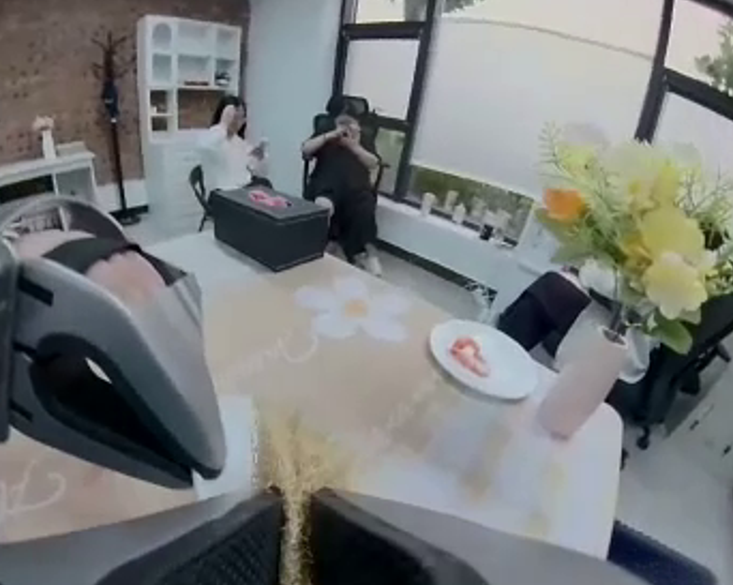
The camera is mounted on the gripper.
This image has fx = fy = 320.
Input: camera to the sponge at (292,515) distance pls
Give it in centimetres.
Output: 9.0 centimetres
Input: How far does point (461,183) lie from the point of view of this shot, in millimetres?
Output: 2695 millimetres
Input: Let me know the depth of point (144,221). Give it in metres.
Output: 2.775 metres
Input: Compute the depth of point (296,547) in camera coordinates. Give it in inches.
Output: 3.4 inches
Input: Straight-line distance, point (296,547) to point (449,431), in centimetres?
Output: 26.1 centimetres
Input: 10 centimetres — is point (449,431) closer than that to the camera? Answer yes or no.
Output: no
